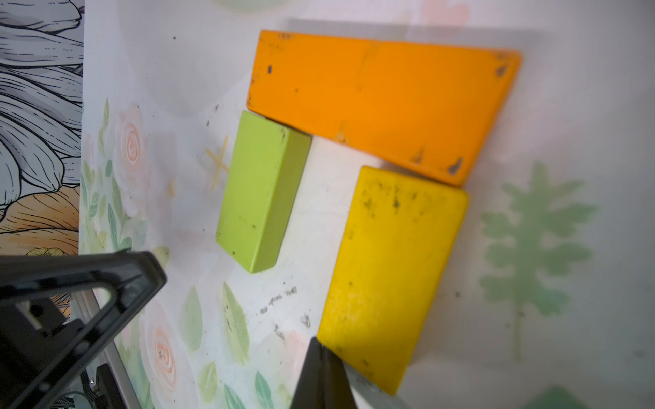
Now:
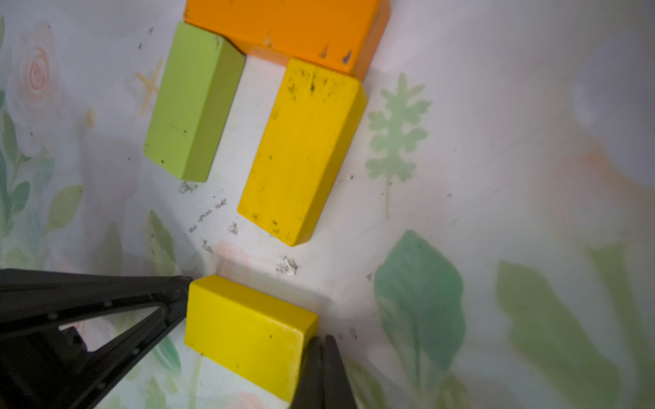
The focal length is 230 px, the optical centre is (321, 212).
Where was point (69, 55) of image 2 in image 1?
[153, 131]
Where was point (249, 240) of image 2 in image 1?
hidden
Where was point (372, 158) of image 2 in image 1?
[488, 274]
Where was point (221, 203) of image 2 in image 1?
[292, 290]
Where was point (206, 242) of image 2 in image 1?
[277, 328]
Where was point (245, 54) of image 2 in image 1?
[311, 135]
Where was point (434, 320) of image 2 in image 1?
out of view
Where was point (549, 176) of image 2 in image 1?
out of view
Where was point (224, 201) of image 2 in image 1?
[295, 289]
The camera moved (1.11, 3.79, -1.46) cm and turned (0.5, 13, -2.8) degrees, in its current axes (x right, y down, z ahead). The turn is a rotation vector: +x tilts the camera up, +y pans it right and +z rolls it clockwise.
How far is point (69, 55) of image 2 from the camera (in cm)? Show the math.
Same point in image 1: (153, 131)
Lens distortion: small, but non-square pixels can throw off triangulation
Depth by eye ≈ 15.7 cm
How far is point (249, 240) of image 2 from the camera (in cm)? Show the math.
Same point in image 1: hidden, so can't triangulate
Depth by eye ≈ 11.0 cm
